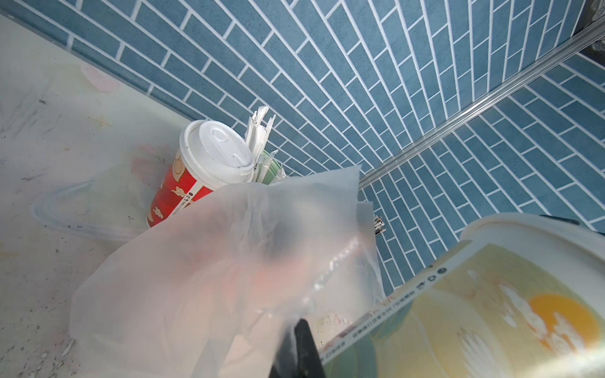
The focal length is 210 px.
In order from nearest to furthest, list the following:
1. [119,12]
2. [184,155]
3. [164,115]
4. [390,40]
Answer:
[184,155] < [119,12] < [164,115] < [390,40]

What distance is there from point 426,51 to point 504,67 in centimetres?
31.1

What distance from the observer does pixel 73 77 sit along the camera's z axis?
33.4 cm

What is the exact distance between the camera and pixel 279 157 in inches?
27.97

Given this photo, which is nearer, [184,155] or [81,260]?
[184,155]

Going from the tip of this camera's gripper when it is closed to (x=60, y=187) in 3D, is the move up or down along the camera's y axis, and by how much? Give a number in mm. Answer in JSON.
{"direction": "up", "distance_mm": 69}

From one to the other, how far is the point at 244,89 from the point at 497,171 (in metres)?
0.780

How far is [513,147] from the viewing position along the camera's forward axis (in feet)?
2.118

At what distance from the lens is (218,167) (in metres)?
0.224

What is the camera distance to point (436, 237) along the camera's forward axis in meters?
0.721

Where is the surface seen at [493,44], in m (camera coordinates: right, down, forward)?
(0.526, -0.393, 0.563)

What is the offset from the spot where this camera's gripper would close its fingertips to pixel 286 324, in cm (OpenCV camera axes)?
(-0.4, 0.6, 0.9)

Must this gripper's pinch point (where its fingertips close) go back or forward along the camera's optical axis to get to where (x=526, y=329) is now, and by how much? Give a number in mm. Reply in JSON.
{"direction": "back", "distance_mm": 20}

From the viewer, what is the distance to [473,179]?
691mm

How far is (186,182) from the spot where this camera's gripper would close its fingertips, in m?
0.199

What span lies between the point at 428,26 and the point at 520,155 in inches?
18.35

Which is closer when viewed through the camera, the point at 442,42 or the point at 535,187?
the point at 442,42

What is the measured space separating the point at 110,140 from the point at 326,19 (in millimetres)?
446

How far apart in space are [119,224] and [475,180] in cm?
92.1

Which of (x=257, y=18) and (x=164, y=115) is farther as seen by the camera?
(x=164, y=115)

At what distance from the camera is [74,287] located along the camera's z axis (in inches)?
9.15

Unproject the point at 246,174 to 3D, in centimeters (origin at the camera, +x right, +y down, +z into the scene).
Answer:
(-5.9, -3.1, 25.3)

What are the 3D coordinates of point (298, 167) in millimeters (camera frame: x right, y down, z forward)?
(10, -119, 780)

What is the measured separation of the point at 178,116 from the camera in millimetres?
462

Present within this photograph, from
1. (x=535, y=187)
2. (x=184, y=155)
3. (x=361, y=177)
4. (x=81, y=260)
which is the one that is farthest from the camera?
(x=361, y=177)

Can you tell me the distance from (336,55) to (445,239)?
24.88 inches

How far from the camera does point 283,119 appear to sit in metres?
0.594
